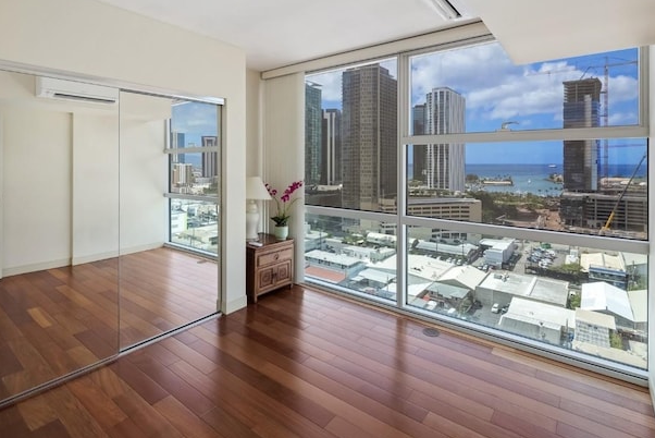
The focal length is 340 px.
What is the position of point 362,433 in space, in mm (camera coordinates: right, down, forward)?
(204, 1233, 1948)

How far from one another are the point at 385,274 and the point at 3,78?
11.6 feet

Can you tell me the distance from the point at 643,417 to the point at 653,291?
2.61 ft

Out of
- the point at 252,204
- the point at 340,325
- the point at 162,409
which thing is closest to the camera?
the point at 162,409

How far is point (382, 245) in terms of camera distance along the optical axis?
3802 mm

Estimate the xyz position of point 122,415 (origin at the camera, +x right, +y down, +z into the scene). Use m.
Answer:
(-1.24, 1.19, 2.05)

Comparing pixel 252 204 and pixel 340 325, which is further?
pixel 252 204

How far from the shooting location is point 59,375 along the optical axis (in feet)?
7.87

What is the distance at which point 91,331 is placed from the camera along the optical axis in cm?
277

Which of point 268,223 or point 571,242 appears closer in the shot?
point 571,242

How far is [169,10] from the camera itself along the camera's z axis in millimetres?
2660

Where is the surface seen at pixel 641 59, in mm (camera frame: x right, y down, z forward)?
(2192, -1113, 2380)

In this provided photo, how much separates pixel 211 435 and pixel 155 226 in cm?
202

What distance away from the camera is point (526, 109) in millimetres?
2838

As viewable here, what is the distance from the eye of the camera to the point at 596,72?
2.56 meters

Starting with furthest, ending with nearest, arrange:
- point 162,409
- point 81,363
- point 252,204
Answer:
1. point 252,204
2. point 81,363
3. point 162,409

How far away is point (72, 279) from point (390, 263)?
9.78ft

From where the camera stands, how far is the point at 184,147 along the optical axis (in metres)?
3.28

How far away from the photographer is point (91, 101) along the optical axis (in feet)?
8.65

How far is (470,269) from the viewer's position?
325 cm

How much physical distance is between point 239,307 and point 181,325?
0.63 metres

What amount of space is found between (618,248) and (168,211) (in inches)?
149

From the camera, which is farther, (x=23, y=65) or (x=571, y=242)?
(x=571, y=242)
